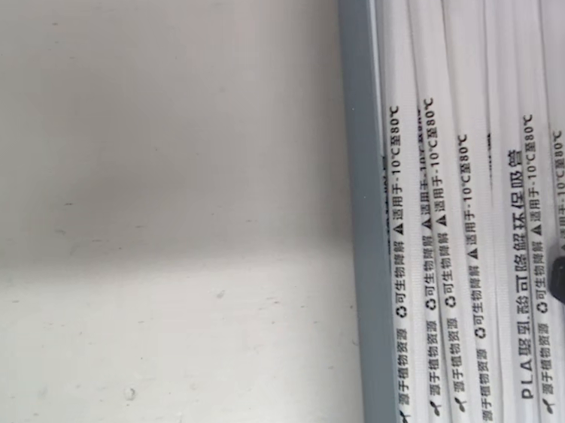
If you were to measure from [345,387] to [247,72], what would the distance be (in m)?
0.12

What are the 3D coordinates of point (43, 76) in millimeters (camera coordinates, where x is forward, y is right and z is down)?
(174, -86, -45)

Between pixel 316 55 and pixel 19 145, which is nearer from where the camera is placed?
pixel 19 145

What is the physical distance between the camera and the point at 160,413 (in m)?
0.18

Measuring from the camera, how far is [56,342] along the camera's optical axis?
0.573 feet

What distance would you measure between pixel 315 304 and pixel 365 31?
0.316ft

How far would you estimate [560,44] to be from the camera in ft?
0.73

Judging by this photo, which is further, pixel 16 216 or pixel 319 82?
pixel 319 82

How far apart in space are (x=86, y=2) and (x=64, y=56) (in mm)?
20

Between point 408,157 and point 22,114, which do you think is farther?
point 408,157

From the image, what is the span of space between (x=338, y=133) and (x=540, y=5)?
4.06 inches

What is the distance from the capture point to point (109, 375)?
179mm

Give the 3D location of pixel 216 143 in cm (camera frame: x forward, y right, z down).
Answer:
(19.0, -2.6, -2.4)

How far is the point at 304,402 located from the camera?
0.648 feet

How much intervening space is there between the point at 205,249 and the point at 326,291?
0.165 feet

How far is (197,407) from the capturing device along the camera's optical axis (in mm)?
187

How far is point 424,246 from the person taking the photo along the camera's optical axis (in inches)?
8.04

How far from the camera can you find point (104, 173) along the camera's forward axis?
17.9 centimetres

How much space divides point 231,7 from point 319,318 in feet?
0.39

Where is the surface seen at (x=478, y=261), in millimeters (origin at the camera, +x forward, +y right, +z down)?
(209, 78, 18)

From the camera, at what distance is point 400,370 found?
0.653 feet
